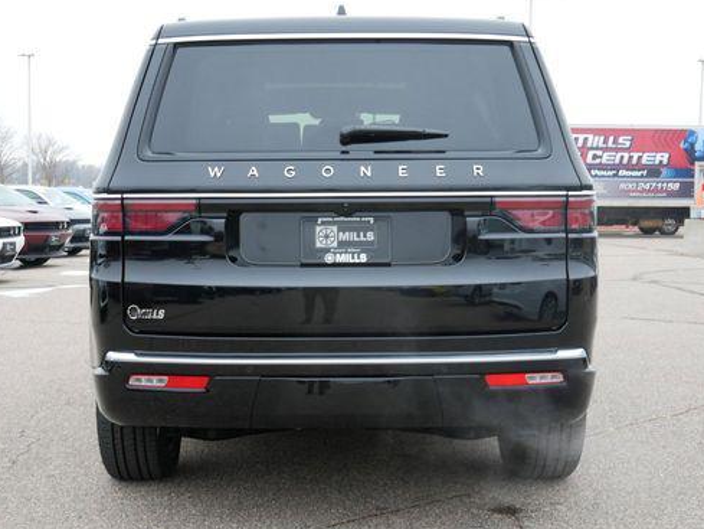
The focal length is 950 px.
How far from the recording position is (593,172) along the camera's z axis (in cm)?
3147

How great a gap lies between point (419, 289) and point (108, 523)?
153 centimetres

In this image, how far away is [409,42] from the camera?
11.8 ft

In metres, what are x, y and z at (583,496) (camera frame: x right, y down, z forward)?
(0.98, 0.98, 4.05)

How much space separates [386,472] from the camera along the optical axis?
14.3 ft

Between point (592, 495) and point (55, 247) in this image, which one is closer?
point (592, 495)

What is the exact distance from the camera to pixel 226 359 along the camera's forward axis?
3.31m

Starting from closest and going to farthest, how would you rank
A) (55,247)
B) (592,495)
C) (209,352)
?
(209,352) → (592,495) → (55,247)

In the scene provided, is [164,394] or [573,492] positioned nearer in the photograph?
[164,394]

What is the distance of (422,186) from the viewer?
3.33 meters

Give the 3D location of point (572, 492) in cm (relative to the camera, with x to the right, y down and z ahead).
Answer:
(95, 98, 410)

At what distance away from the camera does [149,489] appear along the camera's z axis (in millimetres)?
4083

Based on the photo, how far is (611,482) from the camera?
4.24m

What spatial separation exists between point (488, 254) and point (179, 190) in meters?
1.11

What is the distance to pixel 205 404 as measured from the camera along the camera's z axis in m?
3.36

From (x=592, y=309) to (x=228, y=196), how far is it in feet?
4.51

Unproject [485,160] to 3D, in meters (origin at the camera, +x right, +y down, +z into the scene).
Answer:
(0.48, -0.37, 3.41)

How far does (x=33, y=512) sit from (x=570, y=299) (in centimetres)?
226

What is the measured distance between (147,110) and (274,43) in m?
0.54

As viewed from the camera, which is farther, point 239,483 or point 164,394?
point 239,483

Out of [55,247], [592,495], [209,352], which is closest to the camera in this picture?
[209,352]

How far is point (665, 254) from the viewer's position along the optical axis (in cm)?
2209

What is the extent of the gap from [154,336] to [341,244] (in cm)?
74
